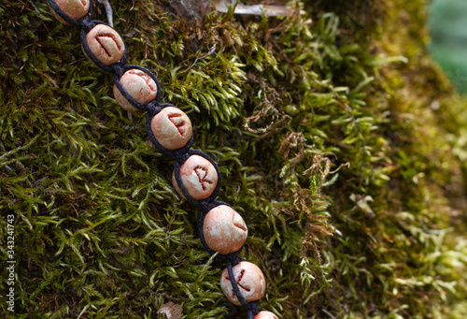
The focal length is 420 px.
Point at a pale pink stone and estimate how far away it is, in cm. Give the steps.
Pixel: (224, 229)
Edges: (215, 208), (233, 251)
Size in the image = √((233 - 215)² + (251 - 208)²) = 47 px
Real size ≈ 1.1 cm
Distance = focal length · real size / size in the image = 420 · 1.1 / 47 = 9.8 cm
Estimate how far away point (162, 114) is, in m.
0.10
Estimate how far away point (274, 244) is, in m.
0.11
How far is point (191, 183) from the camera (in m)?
0.10
